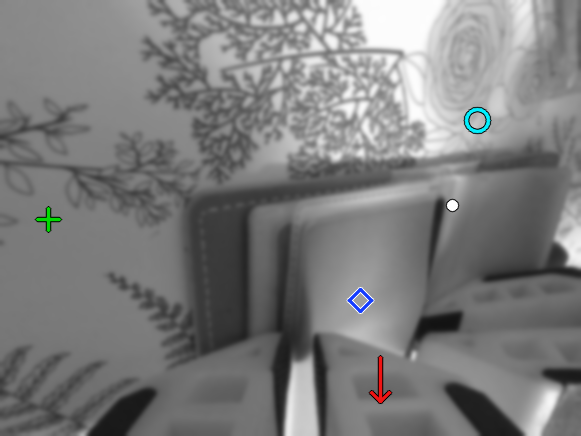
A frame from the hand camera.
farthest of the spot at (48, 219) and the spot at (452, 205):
spot at (452, 205)
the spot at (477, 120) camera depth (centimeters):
12
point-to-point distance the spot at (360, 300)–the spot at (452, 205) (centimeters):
5
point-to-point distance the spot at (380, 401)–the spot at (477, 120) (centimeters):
10
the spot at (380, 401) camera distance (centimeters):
6
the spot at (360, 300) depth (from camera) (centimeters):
11
